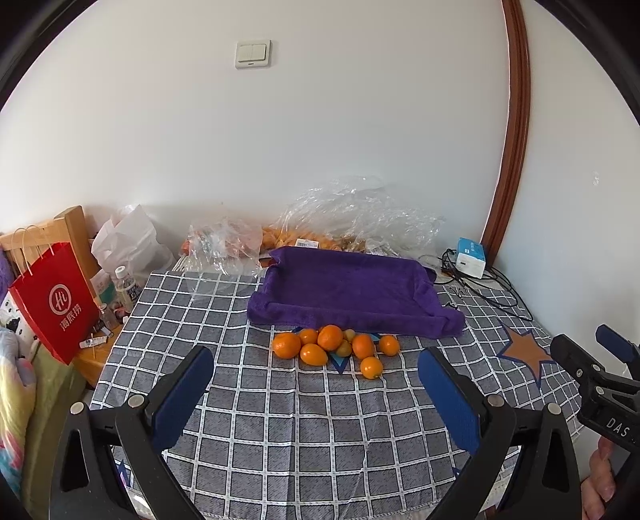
**Question:** When you look at this photo, can you tell me which of the two, point (348, 378) or point (110, 293), is positioned farther away from the camera that took it?
[A] point (348, 378)
[B] point (110, 293)
**Answer:** B

**Question:** Please tell me the depth of the purple towel @ (352, 294) as seen from the camera.
[A] 80.6 centimetres
[B] 30.1 centimetres
[C] 18.4 centimetres
[D] 49.2 centimetres
**Answer:** D

**Question:** Estimate how far from the lens point (367, 153) is.
[A] 12.8 centimetres
[B] 27.2 centimetres
[C] 57.9 centimetres
**Answer:** C

**Question:** How far back from the lens is point (493, 155)?
[A] 95.8 centimetres
[B] 56.4 centimetres
**Answer:** B

**Question:** Say whether point (411, 433) sits closer to the lens than point (323, 163) does.
[A] Yes
[B] No
**Answer:** A

